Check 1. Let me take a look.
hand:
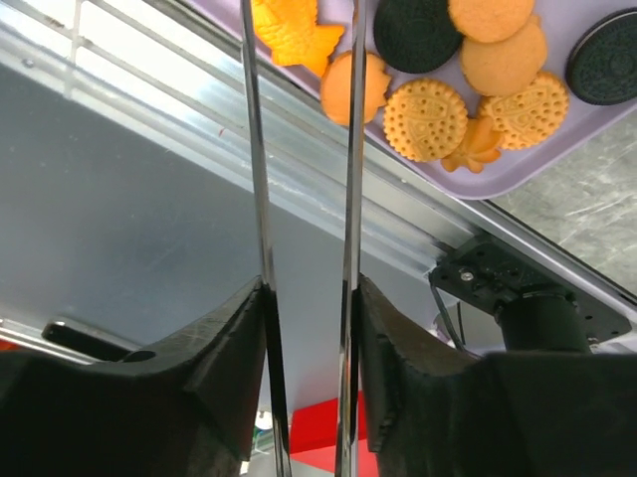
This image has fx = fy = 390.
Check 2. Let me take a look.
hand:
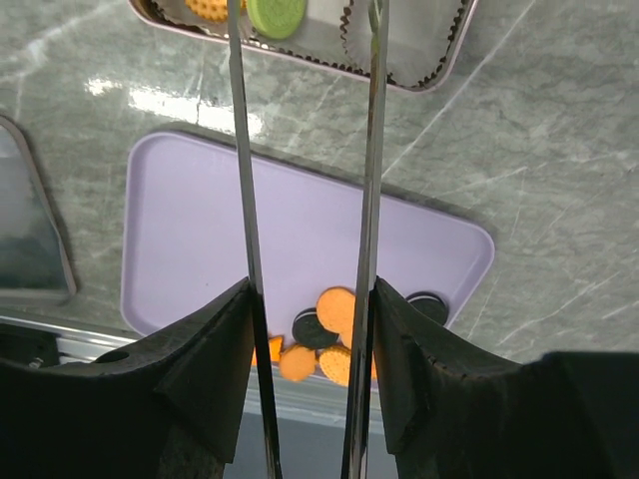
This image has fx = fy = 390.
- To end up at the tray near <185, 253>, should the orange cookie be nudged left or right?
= left
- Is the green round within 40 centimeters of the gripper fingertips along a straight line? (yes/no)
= yes
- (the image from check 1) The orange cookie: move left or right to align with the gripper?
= left
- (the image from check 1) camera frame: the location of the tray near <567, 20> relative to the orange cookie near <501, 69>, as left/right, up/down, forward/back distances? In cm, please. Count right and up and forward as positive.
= 3.2, 2.3, -0.3
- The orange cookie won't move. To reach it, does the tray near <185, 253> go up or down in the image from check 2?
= down
